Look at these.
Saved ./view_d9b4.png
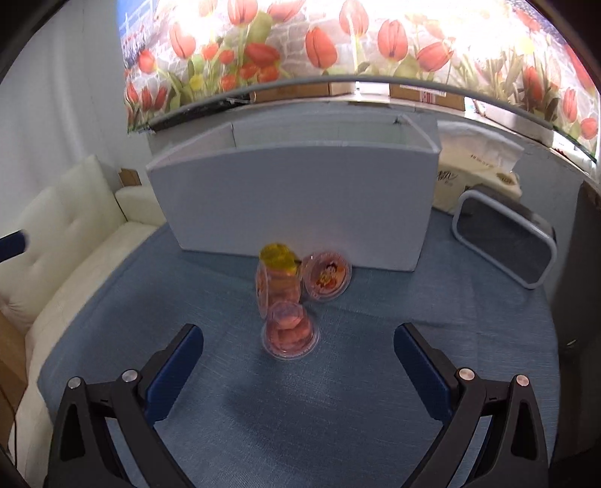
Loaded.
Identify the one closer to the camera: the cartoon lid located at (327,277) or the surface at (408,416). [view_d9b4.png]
It looks like the surface at (408,416) is nearer.
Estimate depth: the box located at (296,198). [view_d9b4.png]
7 inches from the camera.
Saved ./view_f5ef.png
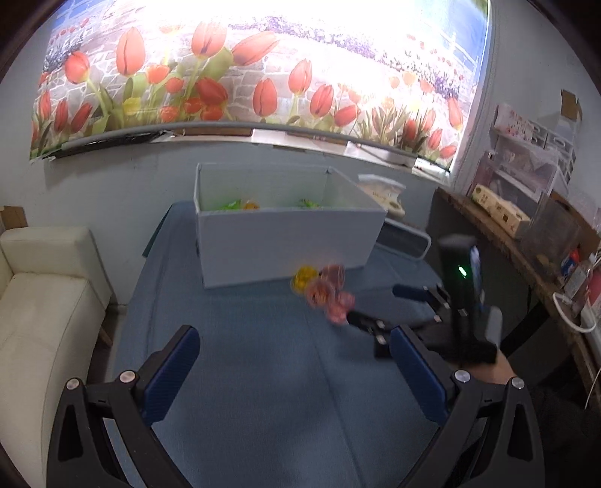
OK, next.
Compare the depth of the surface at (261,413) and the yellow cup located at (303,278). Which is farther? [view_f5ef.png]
The yellow cup located at (303,278) lies farther out.
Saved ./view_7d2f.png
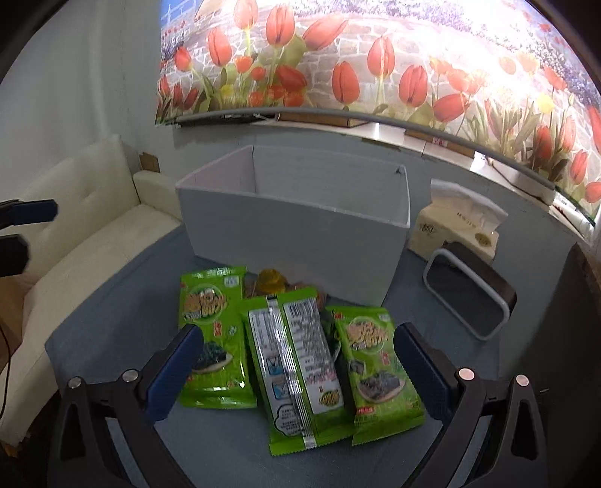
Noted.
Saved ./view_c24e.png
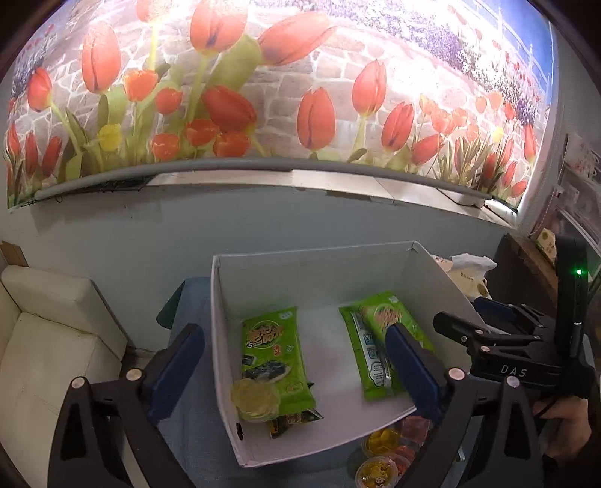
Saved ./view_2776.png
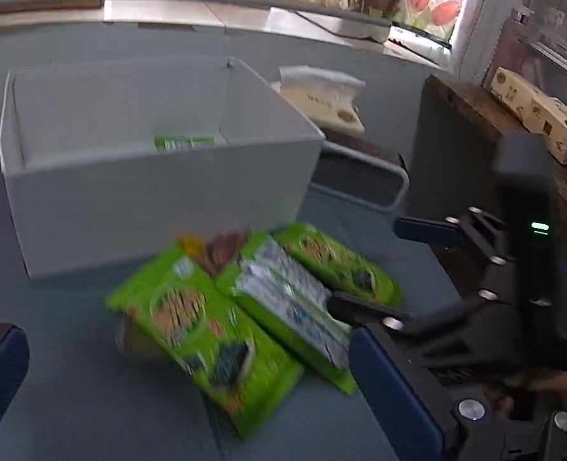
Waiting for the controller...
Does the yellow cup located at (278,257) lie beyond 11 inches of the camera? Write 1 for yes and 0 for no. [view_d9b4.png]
0
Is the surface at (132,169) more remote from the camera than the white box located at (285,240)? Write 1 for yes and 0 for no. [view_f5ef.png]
1
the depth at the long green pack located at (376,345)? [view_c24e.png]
Roughly 11 inches from the viewpoint.
